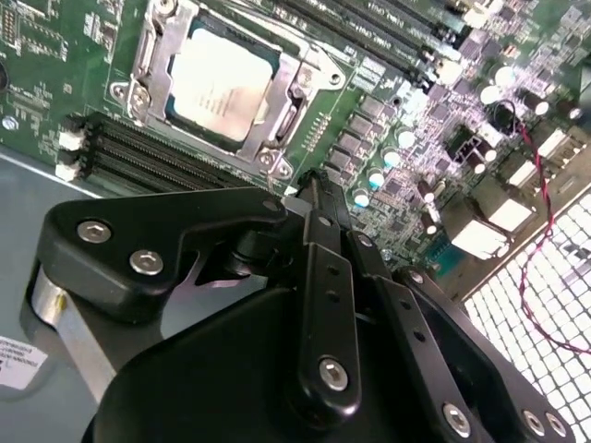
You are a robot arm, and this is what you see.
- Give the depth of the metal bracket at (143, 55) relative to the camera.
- Around 0.170 m
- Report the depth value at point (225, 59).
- Around 0.167 m
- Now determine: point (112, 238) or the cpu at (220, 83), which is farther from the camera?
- The cpu at (220, 83)
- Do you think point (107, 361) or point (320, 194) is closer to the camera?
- Point (107, 361)
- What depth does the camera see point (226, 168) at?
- Around 0.208 m
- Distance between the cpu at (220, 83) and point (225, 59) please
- Around 0.011 m
